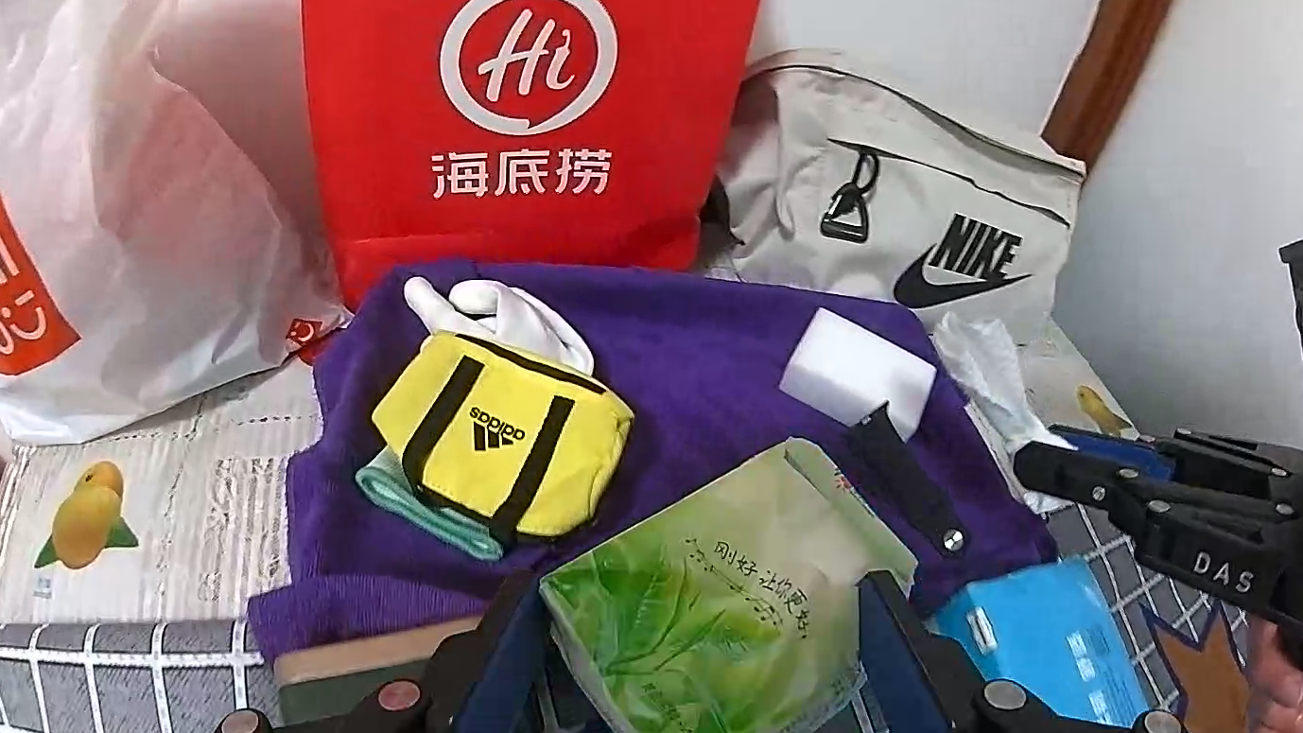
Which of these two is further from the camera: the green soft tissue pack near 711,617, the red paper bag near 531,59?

red paper bag

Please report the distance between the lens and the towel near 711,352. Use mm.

344

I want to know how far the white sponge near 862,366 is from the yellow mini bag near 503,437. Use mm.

197

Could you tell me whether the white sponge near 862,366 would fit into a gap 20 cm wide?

yes

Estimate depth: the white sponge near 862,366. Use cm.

31.8

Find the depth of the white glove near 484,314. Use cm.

27.4

